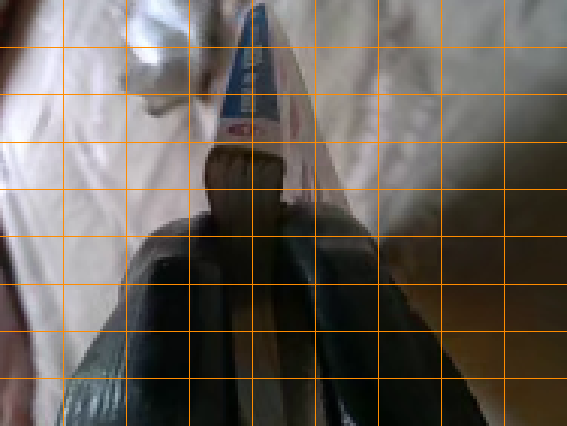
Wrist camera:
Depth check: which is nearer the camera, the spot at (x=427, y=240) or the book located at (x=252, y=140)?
book located at (x=252, y=140)

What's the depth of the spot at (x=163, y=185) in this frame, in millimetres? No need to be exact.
493

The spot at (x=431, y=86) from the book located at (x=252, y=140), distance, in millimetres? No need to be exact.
213

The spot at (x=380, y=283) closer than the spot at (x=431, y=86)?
yep

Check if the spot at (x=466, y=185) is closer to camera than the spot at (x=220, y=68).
yep

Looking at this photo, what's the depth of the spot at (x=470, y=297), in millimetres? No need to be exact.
259

